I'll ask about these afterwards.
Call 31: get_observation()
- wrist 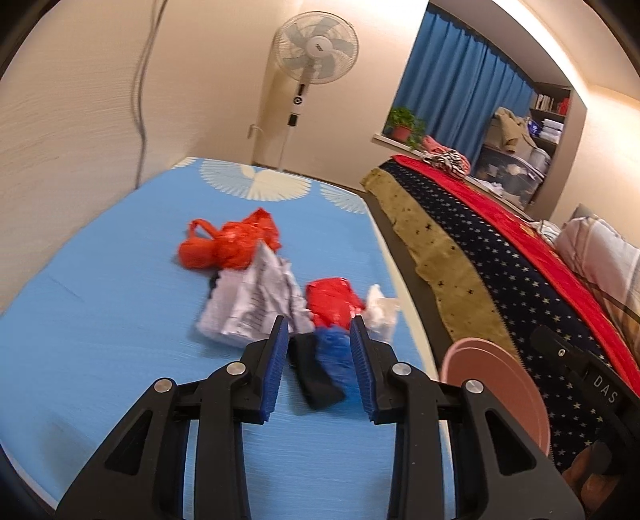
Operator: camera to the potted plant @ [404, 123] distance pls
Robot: Around 159.0 cm.
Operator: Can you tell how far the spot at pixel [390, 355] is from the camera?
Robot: Around 8.8 cm.
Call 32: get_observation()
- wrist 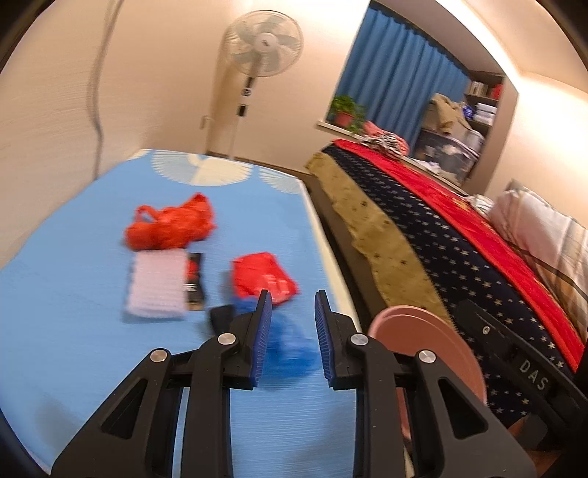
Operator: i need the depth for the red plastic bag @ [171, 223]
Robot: Around 23.5 cm.
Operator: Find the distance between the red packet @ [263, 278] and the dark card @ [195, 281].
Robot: Around 7.7 cm.
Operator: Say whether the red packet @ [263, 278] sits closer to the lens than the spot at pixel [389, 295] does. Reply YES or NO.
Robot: YES.
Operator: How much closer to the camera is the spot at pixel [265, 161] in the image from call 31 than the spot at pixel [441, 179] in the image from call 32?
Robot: 36.7 cm.
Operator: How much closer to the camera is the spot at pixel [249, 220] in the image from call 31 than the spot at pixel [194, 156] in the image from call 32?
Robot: 20.6 cm.
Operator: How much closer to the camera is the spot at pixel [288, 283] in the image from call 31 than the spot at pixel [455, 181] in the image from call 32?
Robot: 176.0 cm.
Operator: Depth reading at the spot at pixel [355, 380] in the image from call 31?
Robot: Around 16.3 cm.
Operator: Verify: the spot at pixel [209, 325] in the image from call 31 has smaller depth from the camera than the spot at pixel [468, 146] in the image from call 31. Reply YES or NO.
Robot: YES.
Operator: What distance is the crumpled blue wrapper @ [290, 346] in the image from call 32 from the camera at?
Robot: Around 16.3 cm.
